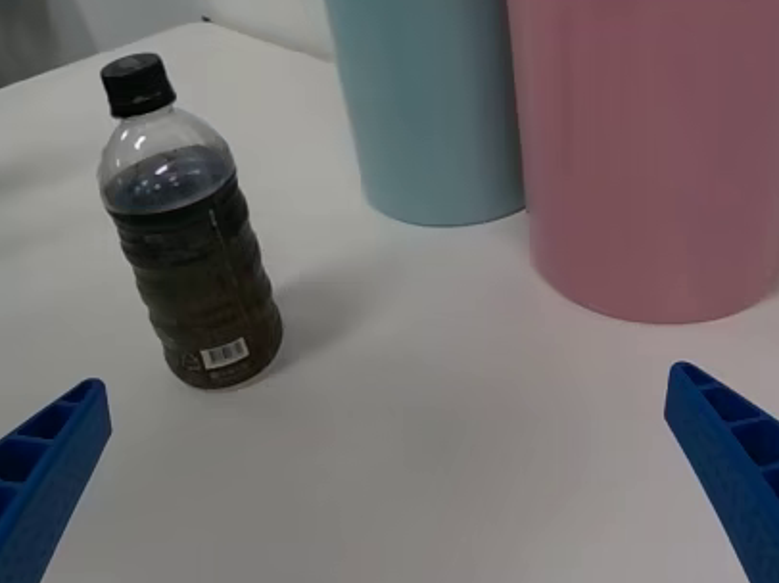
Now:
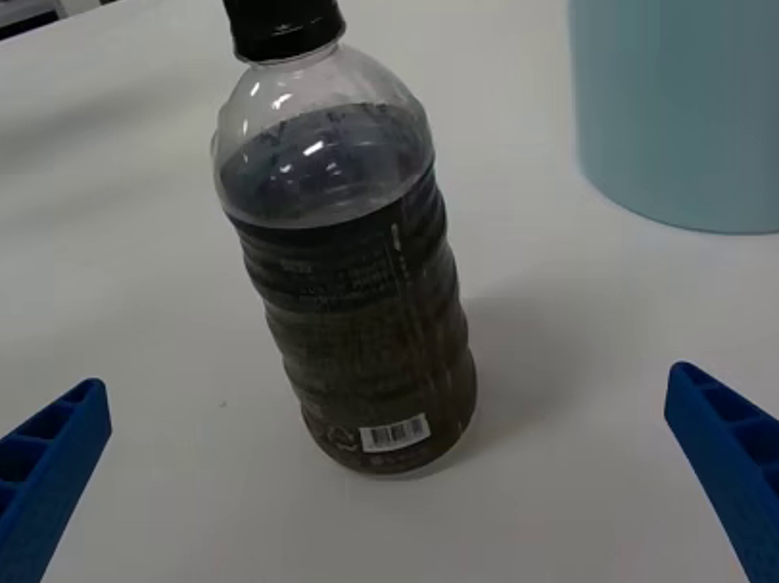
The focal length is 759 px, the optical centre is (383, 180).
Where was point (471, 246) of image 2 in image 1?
[284, 251]
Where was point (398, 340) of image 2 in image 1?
[220, 285]
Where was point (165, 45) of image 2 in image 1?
[39, 127]
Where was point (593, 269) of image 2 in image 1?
[365, 256]
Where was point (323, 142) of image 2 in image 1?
[166, 166]
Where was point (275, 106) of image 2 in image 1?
[136, 147]
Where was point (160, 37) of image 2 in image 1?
[33, 121]
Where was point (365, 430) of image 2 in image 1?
[205, 352]
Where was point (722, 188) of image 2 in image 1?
[443, 195]
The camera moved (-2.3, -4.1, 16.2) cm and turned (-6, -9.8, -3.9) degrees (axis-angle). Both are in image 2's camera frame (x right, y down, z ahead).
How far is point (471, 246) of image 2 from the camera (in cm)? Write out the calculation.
Same point in image 1: (284, 251)
Lens distortion: small
Without the rotation = (284, 251) rotated by (6, 9.8, 3.9) degrees = (413, 169)
Parallax in y = 169 - 246 = -77 px
Pixels from centre = 169 - 180 = -11 px
Depth = (focal length * move down - pixels from centre * move ahead) / parallax = (759 * (-4.1) - (-11) * 16.2) / (-77) = (-3111.9 - (-178.2)) / (-77) = -2933.7 / (-77) = 38.1 cm
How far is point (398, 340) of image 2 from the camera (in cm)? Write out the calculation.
Same point in image 1: (220, 285)
Lens distortion: small
Without the rotation = (220, 285) rotated by (6, 9.8, 3.9) degrees = (349, 197)
Parallax in y = 197 - 340 = -143 px
Pixels from centre = 197 - 180 = 17 px
Depth = (focal length * move down - pixels from centre * move ahead) / parallax = (759 * (-4.1) - 17 * 16.2) / (-143) = (-3111.9 - 275.4) / (-143) = -3387.3 / (-143) = 23.7 cm
